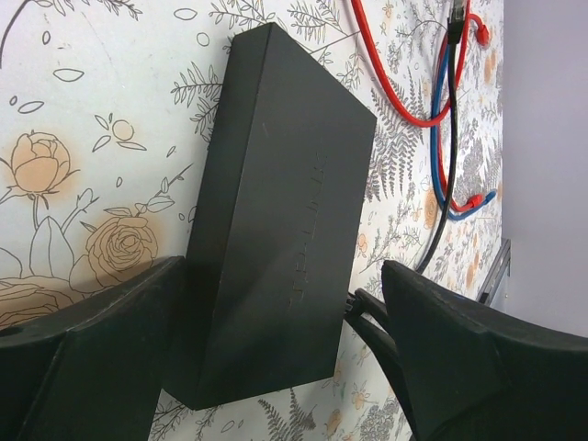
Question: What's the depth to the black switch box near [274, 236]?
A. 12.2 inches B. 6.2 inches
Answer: B. 6.2 inches

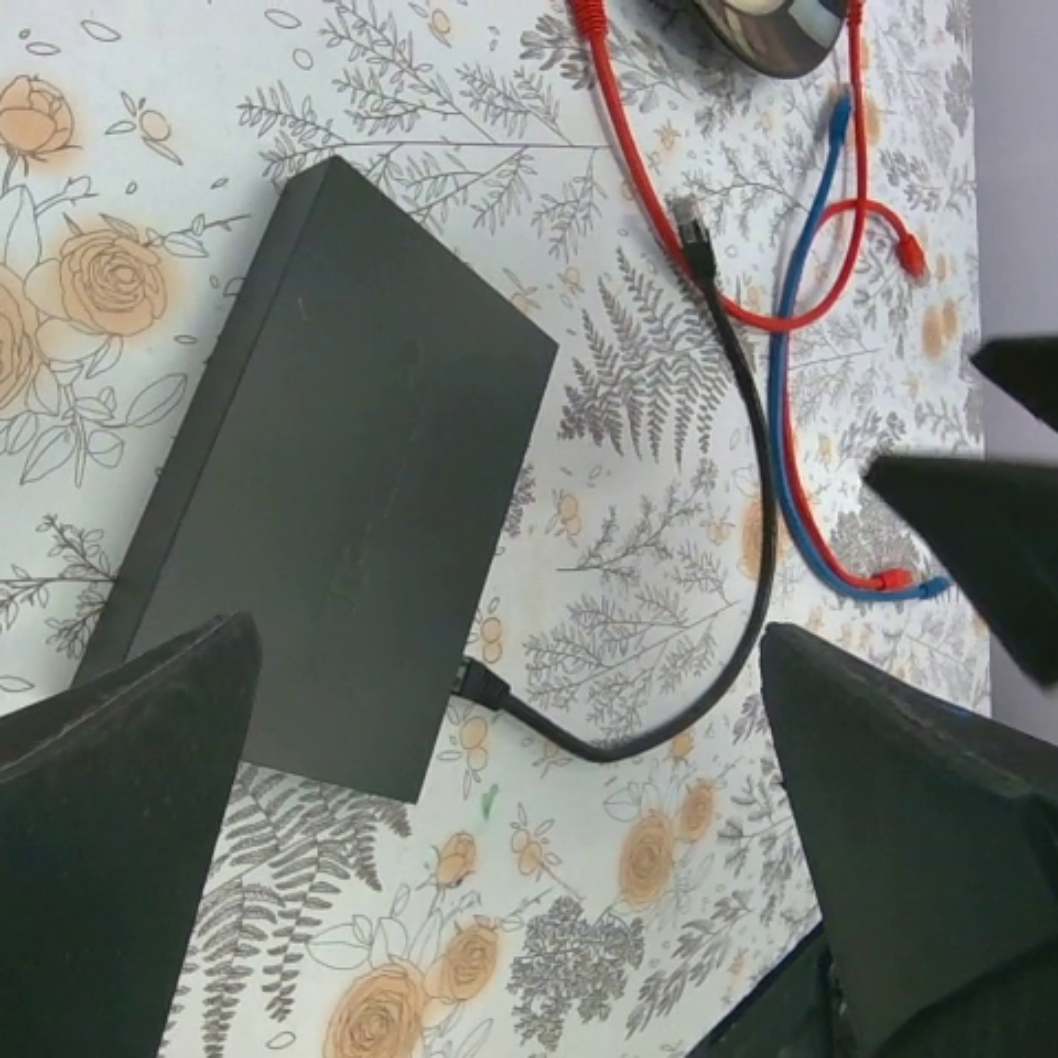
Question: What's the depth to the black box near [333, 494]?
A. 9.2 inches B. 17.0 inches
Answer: A. 9.2 inches

